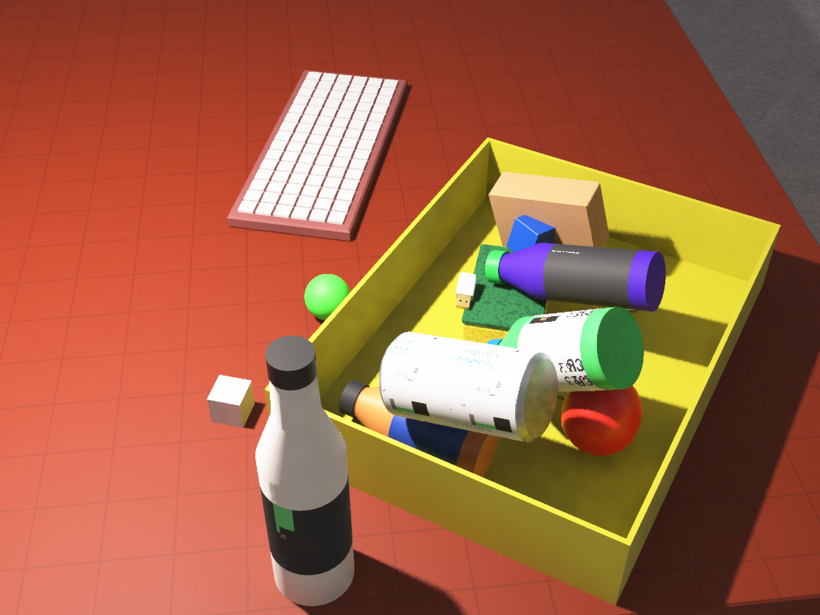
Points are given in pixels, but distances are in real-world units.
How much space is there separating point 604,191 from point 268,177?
35.5 cm

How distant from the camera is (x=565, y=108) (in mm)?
1258

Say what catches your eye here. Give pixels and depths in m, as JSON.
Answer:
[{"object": "box", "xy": [552, 207], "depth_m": 0.961}]

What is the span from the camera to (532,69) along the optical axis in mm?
1325

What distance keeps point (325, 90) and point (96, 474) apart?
0.58m

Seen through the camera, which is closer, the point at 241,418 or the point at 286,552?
the point at 286,552

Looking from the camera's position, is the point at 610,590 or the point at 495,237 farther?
the point at 495,237

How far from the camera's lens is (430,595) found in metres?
0.77

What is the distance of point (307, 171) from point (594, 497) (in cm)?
49.5

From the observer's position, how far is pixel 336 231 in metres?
1.07

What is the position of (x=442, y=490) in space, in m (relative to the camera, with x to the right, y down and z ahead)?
(0.025, 0.137, 0.786)

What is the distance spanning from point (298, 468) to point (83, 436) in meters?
0.30

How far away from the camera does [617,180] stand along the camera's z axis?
3.369 ft

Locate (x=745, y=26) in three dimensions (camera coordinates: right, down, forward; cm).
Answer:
(97.8, -82.1, 307.5)

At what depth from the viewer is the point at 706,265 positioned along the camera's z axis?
103.6 cm

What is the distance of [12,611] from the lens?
0.76 meters

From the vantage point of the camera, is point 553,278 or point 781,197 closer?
point 553,278

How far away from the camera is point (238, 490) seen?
84.3cm
